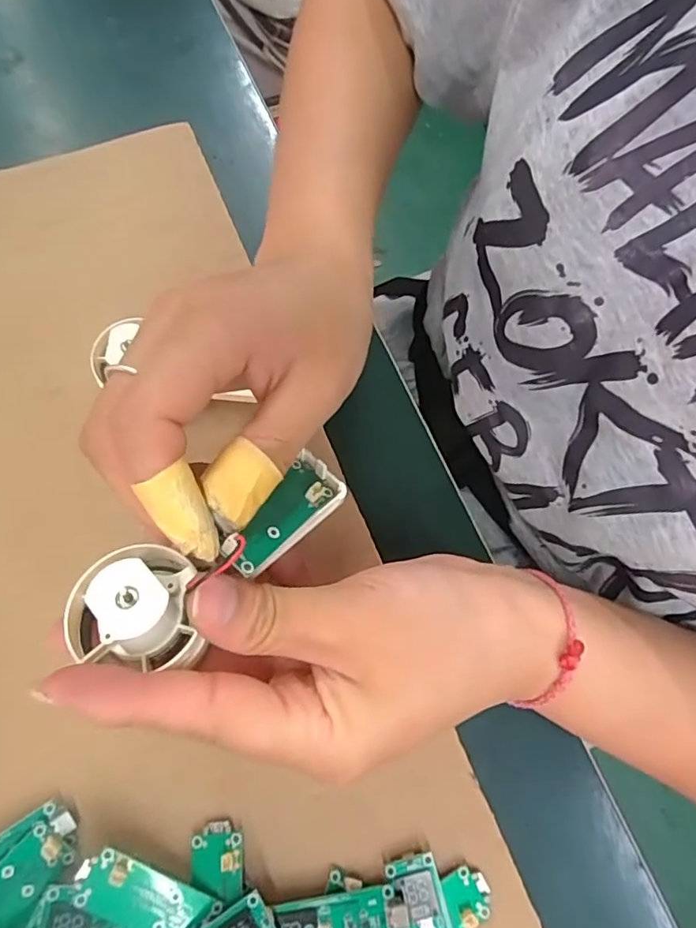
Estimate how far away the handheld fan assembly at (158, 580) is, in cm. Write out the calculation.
Edge pixels: (66, 644), (346, 496)
Real size: about 9.4 cm
Size in the image = sqrt((346 - 66)^2 + (644 - 496)^2) = 317 px
Focal length: about 560 px
Distance from the camera = focal length * real size / size in the image = 560 * 9.4 / 317 = 16.6 cm
